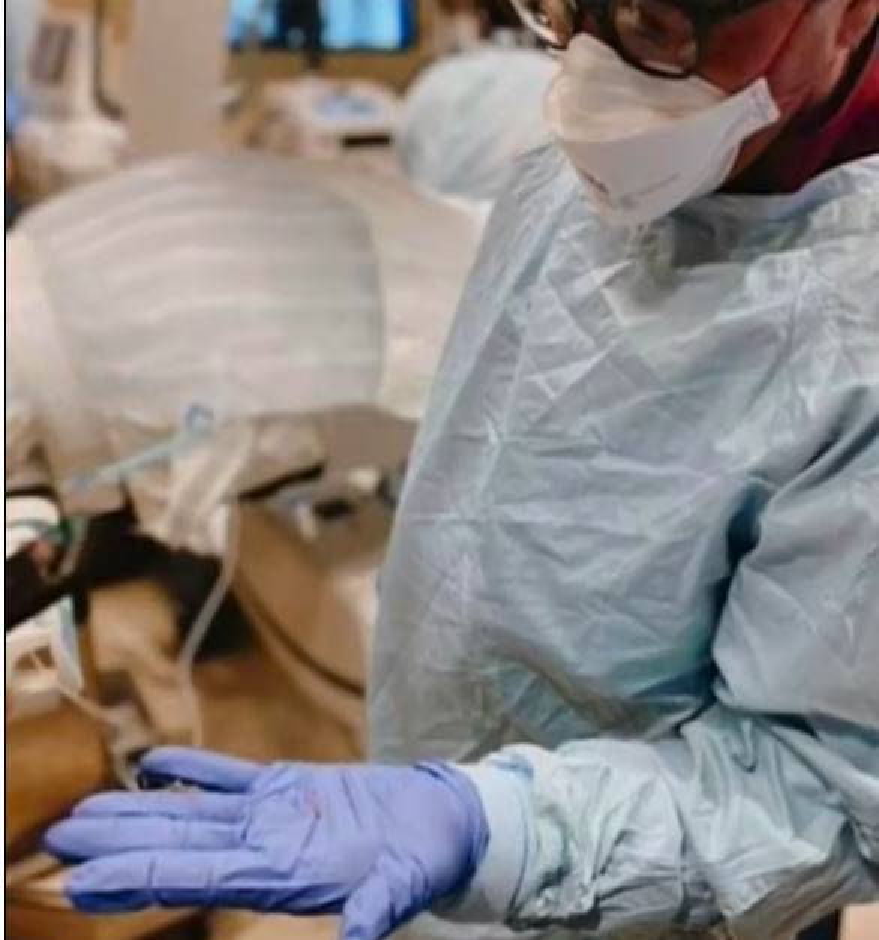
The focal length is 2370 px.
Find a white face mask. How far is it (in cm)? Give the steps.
Location: (648, 131)
Opposite edges: (546, 113), (738, 149)
Apparent span = √((738 − 546)² + (149 − 113)²) = 195 px
Real span ≈ 11.3 cm
Depth = focal length × real span / apparent span = 2370 × 11.3 / 195 = 137.3 cm
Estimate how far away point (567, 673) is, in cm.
145.5
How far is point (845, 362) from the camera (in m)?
1.353
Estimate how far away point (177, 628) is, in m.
2.476
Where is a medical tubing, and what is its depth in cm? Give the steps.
Location: (204, 625)
Opposite edges: (192, 742), (237, 505)
Apparent span = √((237 − 192)² + (742 − 505)²) = 241 px
Real span ≈ 24.3 cm
Depth = focal length × real span / apparent span = 2370 × 24.3 / 241 = 239.0 cm
